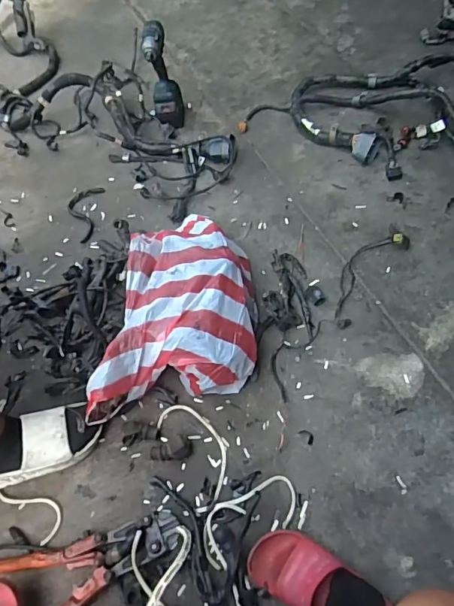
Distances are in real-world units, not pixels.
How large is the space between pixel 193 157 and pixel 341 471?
2.993 ft

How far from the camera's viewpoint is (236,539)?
825 millimetres

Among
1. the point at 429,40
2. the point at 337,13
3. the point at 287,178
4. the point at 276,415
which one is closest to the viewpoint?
the point at 276,415

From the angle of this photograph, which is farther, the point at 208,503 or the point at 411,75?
the point at 411,75

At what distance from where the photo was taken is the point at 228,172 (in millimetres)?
1303

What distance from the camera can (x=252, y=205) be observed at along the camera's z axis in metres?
1.258

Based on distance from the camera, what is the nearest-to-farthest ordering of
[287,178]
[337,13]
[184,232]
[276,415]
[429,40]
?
[276,415] → [184,232] → [287,178] → [429,40] → [337,13]

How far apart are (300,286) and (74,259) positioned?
0.578m

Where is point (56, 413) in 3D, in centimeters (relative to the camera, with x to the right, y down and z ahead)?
(-33.5, 21.6, 92.5)

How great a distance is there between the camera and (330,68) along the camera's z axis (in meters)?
1.480

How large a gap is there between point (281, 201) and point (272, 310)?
1.167 feet

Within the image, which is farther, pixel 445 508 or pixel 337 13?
pixel 337 13

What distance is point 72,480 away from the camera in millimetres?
928

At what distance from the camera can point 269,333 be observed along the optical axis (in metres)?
1.040

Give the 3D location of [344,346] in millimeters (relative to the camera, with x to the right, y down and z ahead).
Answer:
(253, 95, 1014)

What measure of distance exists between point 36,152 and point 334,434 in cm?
117.7

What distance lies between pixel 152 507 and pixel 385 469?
445mm

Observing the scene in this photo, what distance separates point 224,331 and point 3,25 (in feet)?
5.078

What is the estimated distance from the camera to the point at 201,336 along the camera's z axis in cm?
86.9

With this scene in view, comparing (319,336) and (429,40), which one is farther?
(429,40)

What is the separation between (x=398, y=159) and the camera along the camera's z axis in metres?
1.237

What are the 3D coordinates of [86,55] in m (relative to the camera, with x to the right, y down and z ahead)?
(-0.494, -0.868, 1.650)

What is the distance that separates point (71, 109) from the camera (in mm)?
1461
